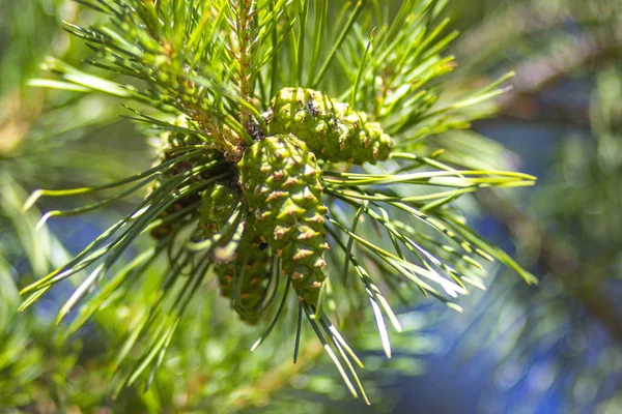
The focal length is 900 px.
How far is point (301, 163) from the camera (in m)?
0.224
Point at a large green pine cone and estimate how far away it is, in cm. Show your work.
Pixel: (287, 207)
Opposite edges: (269, 137), (314, 300)
Size in pixels = sqrt((314 - 269)^2 + (300 - 137)^2) = 169 px
Physical size ≈ 4.2 cm
Distance = focal length * physical size / size in pixels = 900 * 4.2 / 169 = 22.4 cm
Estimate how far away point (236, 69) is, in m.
0.241
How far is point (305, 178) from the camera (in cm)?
22.4
